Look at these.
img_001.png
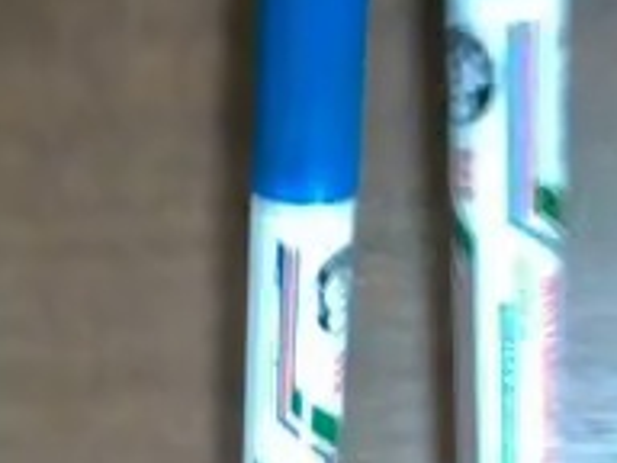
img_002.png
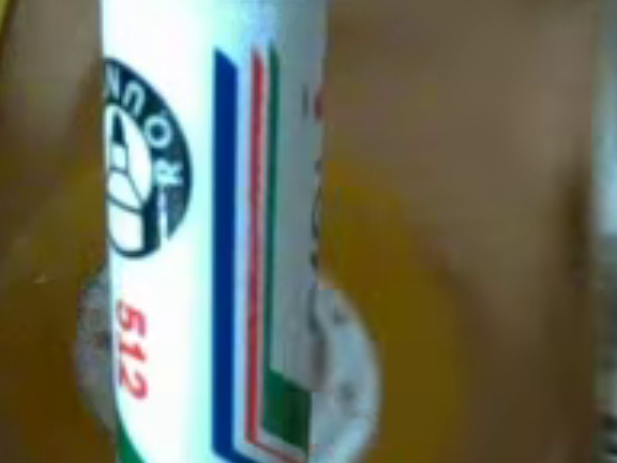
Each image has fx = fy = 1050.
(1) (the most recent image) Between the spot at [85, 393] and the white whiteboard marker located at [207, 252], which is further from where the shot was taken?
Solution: the spot at [85, 393]
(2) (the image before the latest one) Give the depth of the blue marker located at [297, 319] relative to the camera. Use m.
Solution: 0.151 metres
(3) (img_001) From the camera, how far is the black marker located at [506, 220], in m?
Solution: 0.147 metres
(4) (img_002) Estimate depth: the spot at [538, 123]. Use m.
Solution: 0.138 metres
